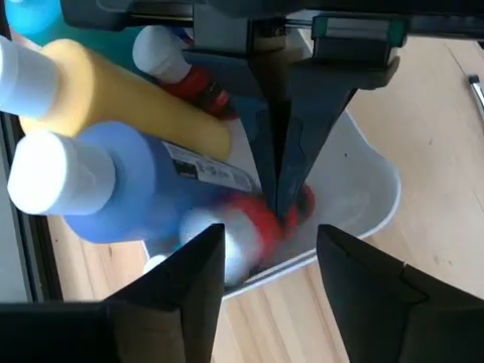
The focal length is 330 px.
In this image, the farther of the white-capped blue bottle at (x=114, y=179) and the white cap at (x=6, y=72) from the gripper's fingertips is the white cap.
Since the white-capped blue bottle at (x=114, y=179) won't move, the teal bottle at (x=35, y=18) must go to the right in the image to meet it.
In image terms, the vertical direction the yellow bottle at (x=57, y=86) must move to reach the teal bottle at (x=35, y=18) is up.
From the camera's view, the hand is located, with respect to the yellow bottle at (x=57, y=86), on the right.
